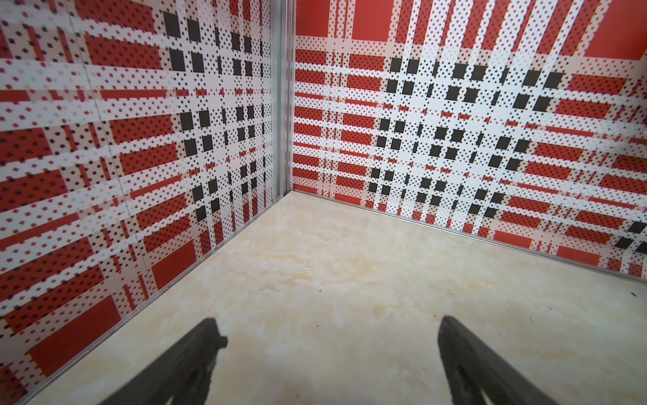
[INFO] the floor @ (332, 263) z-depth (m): 0.347
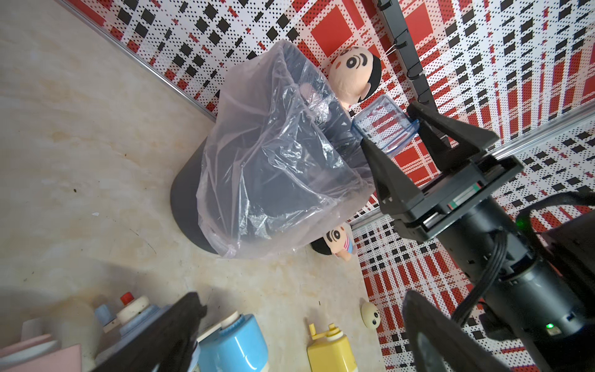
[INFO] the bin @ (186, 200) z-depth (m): 0.320
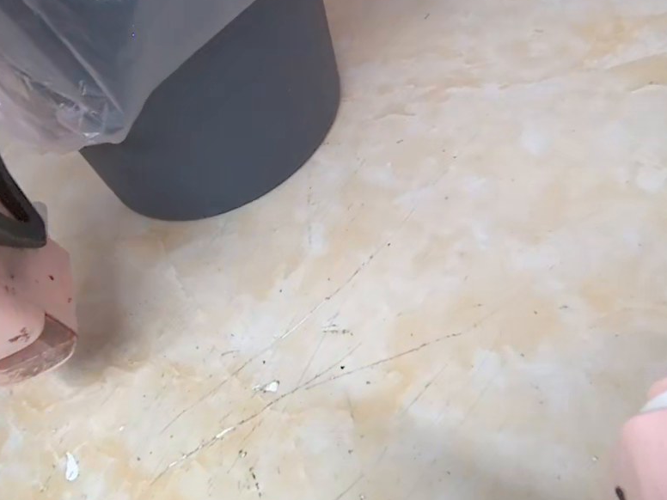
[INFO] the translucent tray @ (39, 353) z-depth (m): 0.279
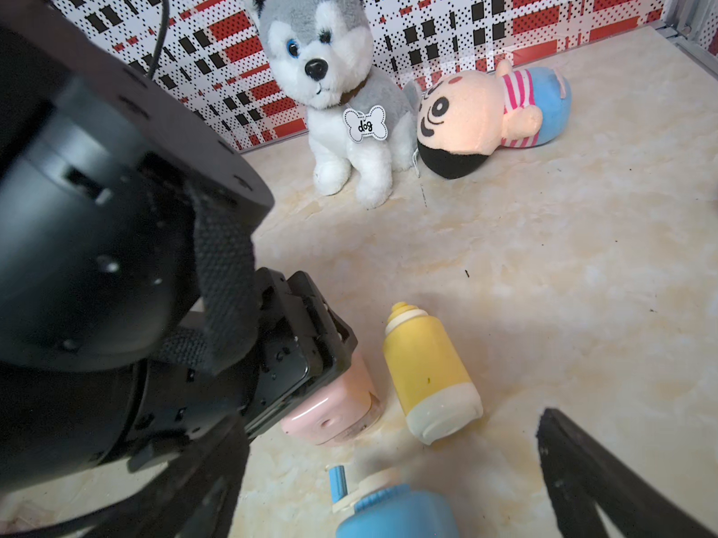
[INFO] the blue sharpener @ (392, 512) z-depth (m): 0.157
